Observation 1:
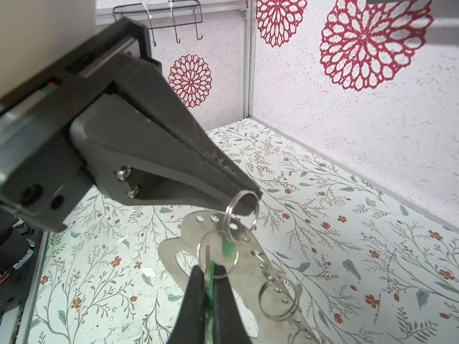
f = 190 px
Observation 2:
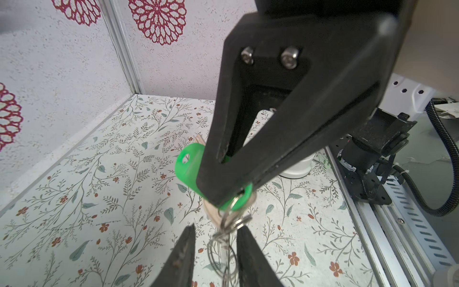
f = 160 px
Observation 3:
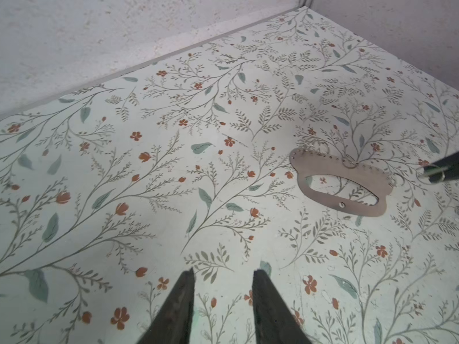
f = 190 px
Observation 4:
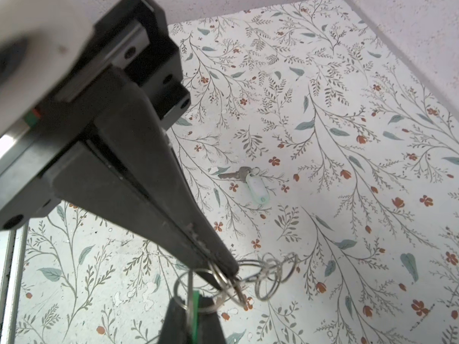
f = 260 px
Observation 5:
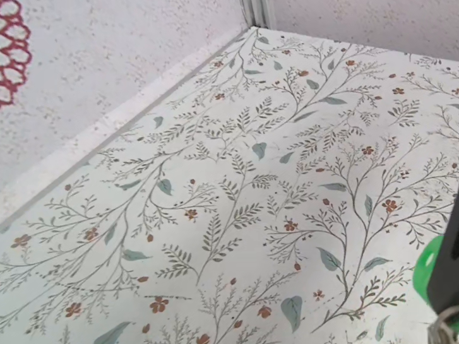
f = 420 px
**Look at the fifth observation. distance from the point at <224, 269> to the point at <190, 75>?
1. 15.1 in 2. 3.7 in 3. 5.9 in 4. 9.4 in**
1

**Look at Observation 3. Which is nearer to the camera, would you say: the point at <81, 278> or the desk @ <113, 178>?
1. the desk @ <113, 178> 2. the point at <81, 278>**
2

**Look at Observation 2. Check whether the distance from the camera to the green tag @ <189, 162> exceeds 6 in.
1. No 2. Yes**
1

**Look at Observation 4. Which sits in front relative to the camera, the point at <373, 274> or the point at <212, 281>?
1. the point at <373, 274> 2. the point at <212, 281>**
2

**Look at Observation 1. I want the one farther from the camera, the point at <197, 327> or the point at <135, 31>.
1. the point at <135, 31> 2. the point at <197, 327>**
1

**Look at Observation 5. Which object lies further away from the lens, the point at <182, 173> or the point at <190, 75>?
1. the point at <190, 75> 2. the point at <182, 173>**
1

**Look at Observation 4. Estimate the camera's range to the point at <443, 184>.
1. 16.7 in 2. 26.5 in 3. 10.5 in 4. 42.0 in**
1

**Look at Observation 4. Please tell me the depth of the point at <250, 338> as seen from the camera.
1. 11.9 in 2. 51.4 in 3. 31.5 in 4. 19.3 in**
1

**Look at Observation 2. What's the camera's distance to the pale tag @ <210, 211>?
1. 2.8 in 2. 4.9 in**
1

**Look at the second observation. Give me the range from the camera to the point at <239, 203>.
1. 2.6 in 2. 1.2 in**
1

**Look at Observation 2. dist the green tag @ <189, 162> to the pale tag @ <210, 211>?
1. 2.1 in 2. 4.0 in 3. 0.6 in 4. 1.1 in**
4

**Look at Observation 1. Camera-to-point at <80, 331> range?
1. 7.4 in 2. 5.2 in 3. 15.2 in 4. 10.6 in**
4

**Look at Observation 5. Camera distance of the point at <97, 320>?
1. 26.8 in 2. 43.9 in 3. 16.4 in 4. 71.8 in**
3

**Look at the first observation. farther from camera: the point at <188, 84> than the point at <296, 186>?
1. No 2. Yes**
2

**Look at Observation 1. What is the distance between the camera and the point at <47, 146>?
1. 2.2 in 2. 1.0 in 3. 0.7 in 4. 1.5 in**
1

